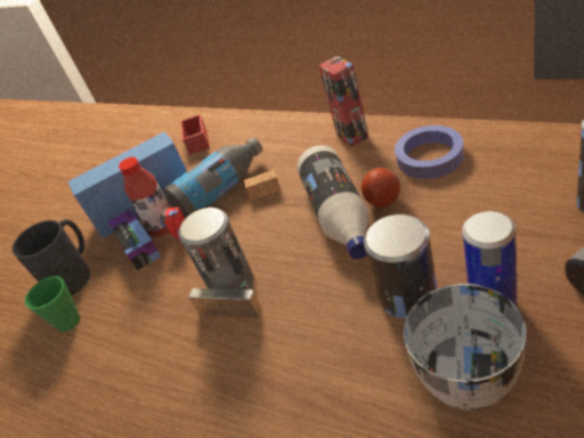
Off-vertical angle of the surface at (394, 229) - 90 degrees
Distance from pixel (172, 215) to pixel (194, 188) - 62 mm
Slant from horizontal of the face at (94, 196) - 90 degrees
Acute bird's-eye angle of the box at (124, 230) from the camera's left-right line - 59 degrees
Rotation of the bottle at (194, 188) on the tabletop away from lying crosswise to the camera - 42 degrees
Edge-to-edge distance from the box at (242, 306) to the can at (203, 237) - 5 mm
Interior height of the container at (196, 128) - 34 mm
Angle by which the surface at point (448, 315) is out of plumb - 11 degrees
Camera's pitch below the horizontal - 41 degrees
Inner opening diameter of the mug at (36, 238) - 72 mm
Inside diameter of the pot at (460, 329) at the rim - 116 mm
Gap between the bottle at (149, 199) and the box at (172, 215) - 17 mm
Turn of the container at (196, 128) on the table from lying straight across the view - 79 degrees
